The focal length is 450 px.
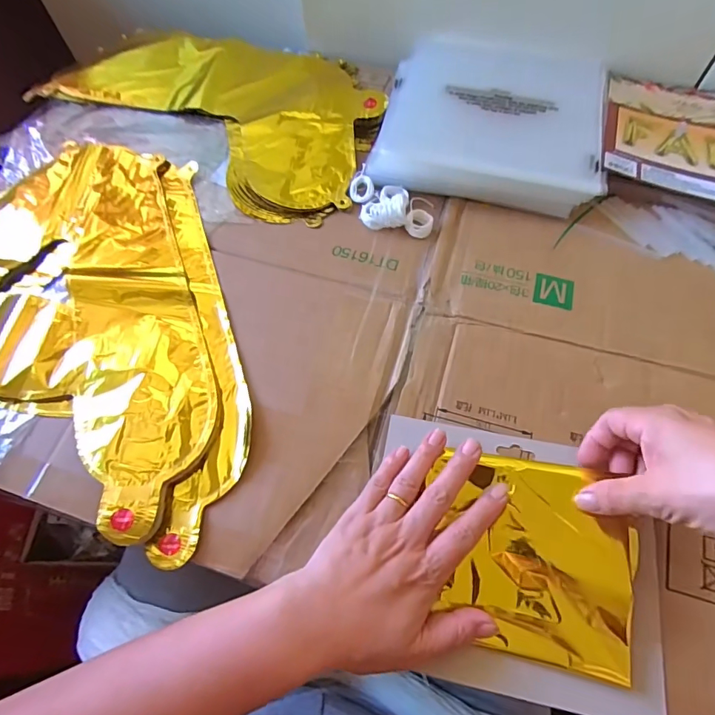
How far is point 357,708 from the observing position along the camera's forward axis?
0.375 metres

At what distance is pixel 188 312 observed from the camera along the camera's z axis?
39.9 centimetres

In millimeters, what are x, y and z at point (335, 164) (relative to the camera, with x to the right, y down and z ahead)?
(-23, -202, 470)

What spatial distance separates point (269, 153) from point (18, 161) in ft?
0.942

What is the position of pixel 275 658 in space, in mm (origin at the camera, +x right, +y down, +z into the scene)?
(-45, 164, 245)

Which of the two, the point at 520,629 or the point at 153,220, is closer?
the point at 520,629

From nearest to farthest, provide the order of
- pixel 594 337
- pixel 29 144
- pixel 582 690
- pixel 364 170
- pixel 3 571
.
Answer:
pixel 582 690
pixel 594 337
pixel 364 170
pixel 29 144
pixel 3 571

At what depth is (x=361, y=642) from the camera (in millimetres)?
257

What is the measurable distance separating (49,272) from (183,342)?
0.169 metres

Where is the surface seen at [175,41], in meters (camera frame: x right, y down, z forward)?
(-0.240, -0.418, 0.595)

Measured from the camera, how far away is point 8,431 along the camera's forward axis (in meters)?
0.369

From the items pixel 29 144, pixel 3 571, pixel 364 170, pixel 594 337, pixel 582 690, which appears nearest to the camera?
pixel 582 690

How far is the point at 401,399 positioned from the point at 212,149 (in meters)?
0.358

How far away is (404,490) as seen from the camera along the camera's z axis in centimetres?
30.8

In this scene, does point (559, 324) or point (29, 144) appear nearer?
point (559, 324)

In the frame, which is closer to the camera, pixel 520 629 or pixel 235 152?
pixel 520 629

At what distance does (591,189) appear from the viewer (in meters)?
0.416

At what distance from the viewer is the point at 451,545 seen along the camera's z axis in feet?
0.949

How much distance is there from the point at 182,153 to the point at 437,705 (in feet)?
1.995

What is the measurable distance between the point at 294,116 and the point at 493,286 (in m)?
0.303

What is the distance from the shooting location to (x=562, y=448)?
0.339m

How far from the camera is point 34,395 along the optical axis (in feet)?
1.231

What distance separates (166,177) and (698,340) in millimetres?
531
